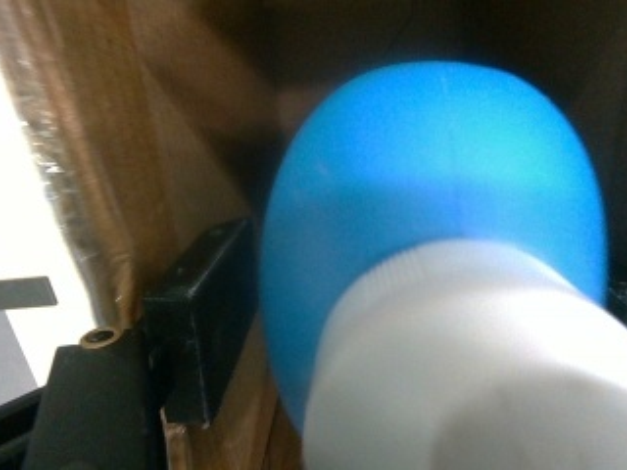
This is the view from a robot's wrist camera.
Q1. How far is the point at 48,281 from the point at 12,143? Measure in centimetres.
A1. 8.7

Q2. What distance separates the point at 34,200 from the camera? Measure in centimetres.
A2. 26.4

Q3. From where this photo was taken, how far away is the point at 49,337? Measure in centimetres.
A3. 30.1

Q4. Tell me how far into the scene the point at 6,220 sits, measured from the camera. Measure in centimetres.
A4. 27.1

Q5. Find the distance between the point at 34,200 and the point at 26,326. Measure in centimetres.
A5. 9.4

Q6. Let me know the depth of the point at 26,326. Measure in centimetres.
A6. 29.9

